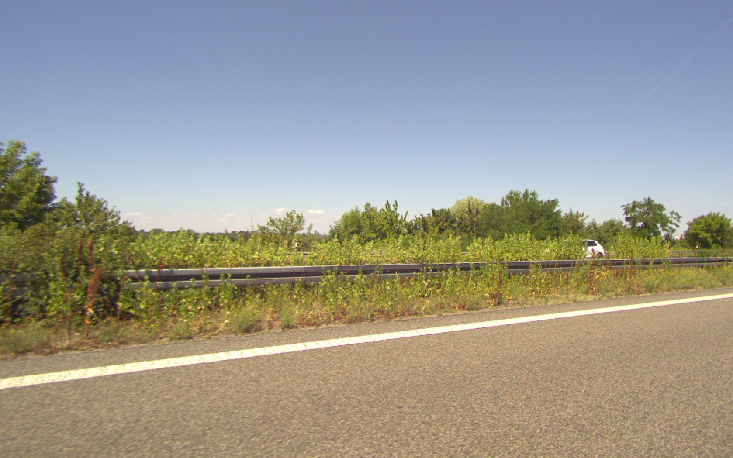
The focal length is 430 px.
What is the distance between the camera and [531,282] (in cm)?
986

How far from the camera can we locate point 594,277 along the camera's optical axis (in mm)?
12221

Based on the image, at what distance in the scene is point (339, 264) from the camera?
844 cm

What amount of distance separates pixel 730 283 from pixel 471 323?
14.7 feet

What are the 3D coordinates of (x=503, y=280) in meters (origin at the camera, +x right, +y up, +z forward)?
(3.18, -1.14, 9.94)

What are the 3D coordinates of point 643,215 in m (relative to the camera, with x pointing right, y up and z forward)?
(37.39, 1.81, 57.44)

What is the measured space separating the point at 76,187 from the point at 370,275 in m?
26.2

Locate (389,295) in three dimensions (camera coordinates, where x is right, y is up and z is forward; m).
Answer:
(0.41, -1.13, 7.62)

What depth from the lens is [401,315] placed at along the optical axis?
7.49m

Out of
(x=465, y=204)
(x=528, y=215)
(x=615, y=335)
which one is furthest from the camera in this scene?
(x=528, y=215)

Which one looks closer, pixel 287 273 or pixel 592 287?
pixel 287 273

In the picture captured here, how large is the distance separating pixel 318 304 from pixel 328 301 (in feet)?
1.91

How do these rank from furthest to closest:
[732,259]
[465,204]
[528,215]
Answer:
[528,215] → [465,204] → [732,259]

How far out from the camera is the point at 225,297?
6985 mm

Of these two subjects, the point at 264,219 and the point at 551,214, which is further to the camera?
the point at 551,214

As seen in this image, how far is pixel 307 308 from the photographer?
7.54 m

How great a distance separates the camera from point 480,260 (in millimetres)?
10229

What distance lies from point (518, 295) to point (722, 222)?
80912 mm

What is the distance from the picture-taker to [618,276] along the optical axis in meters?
12.1

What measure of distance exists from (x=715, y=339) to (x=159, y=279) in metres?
8.45

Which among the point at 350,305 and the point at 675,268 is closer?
the point at 350,305

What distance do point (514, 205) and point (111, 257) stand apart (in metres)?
44.4

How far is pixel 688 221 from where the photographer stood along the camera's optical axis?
72.2 metres
